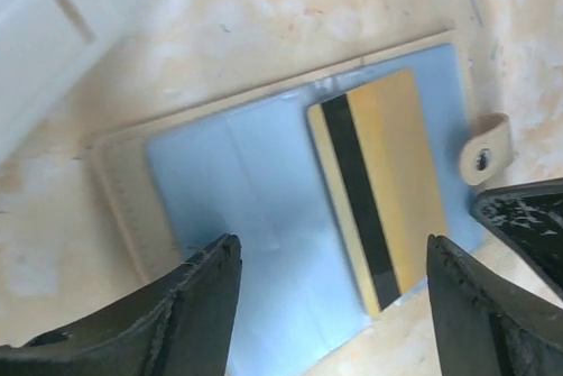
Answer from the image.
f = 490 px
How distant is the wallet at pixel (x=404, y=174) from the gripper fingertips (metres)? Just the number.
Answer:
0.059
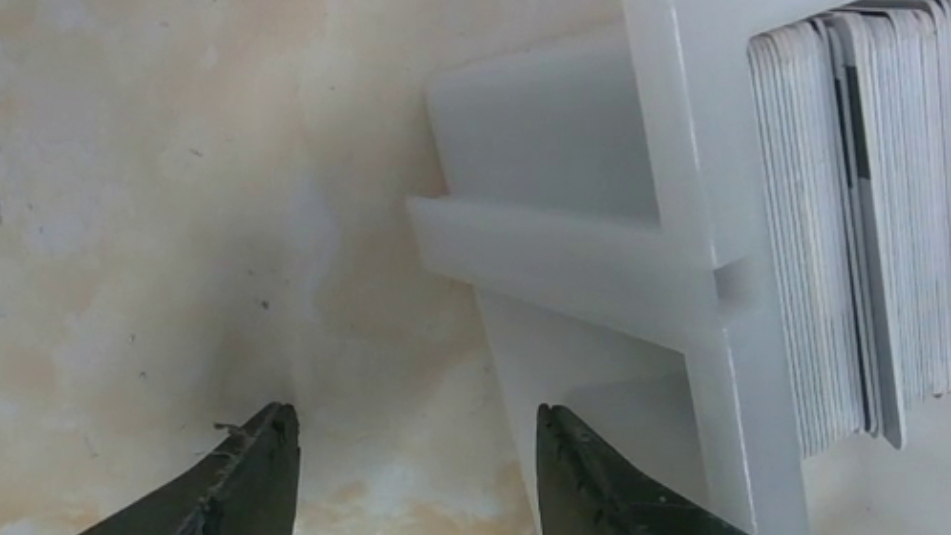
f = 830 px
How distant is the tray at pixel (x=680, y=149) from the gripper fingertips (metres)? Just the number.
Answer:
0.079
